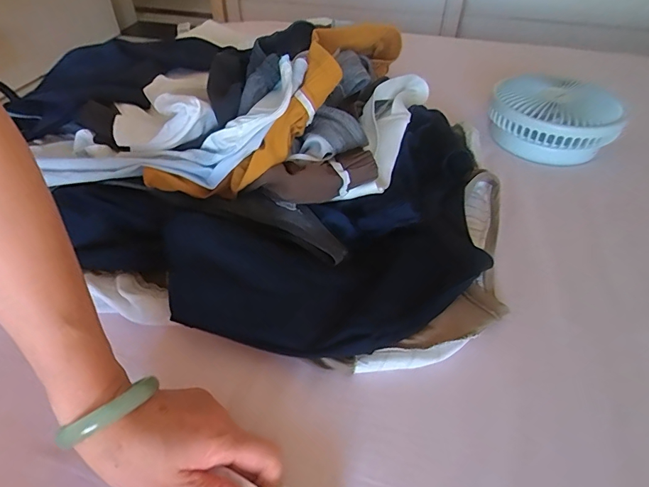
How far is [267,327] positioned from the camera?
13.73 inches

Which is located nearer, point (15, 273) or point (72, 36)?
point (15, 273)

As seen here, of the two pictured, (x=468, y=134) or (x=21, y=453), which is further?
(x=468, y=134)

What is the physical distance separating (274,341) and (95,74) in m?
0.495

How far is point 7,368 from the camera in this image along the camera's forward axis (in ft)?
1.170

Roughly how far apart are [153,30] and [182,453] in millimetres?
2629

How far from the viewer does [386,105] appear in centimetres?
58.6

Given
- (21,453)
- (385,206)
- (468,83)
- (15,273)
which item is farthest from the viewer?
(468,83)

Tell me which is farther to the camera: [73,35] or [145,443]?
[73,35]

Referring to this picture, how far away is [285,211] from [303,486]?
252mm

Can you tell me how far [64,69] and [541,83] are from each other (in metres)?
0.716

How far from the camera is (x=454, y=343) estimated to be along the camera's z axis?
1.185 feet

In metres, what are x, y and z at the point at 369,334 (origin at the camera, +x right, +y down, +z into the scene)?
(0.038, 0.076, 0.348)

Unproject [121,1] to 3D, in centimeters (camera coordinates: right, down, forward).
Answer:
(-106.5, -127.4, 218.5)

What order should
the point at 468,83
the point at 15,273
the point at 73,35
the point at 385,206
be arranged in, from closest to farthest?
the point at 15,273
the point at 385,206
the point at 468,83
the point at 73,35

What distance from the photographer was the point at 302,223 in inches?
16.74

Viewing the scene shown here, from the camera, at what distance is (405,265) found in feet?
1.364

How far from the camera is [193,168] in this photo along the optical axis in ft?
1.440

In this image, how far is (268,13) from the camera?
4.612 ft

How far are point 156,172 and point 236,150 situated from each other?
88mm

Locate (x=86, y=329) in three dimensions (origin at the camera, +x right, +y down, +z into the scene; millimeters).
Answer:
(-156, 56, 272)

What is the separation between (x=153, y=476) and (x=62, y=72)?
1.921 ft

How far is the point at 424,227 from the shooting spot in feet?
1.474
